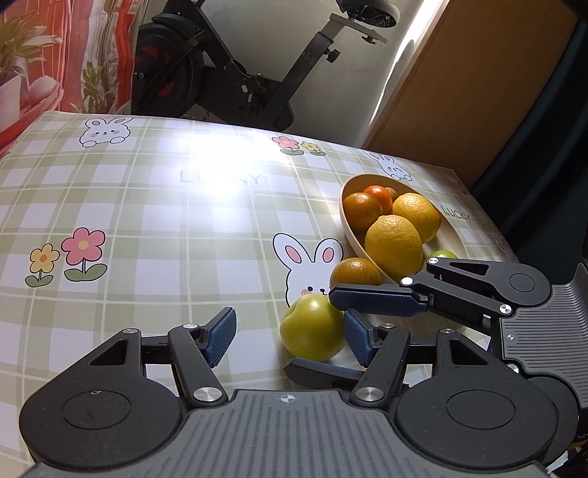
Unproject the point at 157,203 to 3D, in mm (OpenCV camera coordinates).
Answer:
(-119, -41, 227)

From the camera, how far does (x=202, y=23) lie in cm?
68.2

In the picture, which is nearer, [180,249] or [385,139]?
[180,249]

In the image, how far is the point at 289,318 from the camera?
0.16 m

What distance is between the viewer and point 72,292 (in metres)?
0.15

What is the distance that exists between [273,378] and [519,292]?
6.40 inches

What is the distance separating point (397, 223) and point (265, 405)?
212mm

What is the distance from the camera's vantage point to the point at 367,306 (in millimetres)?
151

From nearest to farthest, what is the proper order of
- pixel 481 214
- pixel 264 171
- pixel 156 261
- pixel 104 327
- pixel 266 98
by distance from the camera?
pixel 104 327 → pixel 156 261 → pixel 264 171 → pixel 481 214 → pixel 266 98

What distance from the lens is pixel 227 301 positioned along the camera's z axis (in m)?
0.19

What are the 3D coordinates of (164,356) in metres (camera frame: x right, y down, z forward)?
(-0.047, 0.040, 0.090)

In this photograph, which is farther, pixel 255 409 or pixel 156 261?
pixel 156 261

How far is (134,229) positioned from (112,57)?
81.4 cm

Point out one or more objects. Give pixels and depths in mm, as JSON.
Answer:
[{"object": "plate", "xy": [351, 235], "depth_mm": 247}, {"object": "apple", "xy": [307, 329], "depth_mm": 153}, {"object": "orange", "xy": [355, 272], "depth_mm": 205}]

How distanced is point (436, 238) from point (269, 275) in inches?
9.60

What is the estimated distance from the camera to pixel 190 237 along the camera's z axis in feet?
0.71

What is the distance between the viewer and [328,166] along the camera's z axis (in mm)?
365

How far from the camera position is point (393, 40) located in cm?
75.9
